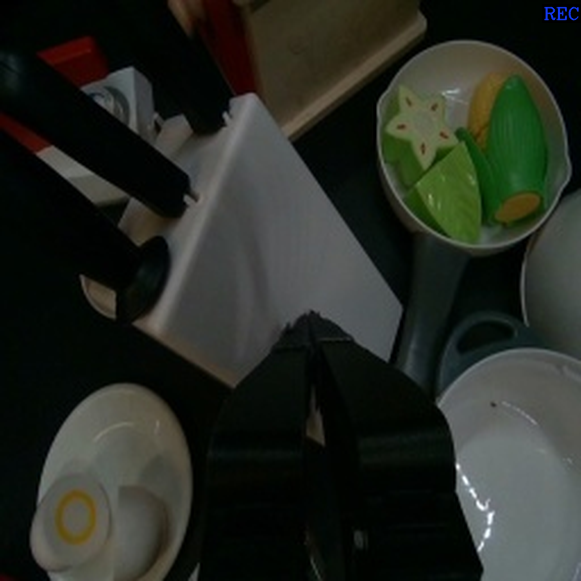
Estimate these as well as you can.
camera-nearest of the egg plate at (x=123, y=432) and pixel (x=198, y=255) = pixel (x=198, y=255)
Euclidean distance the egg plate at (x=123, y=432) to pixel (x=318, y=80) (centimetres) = 22.7
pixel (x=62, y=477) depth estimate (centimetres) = 21.4
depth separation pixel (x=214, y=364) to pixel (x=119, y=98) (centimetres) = 15.0
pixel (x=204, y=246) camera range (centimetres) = 10.6
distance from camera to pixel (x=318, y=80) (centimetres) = 26.0
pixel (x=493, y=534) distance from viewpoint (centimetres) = 19.7
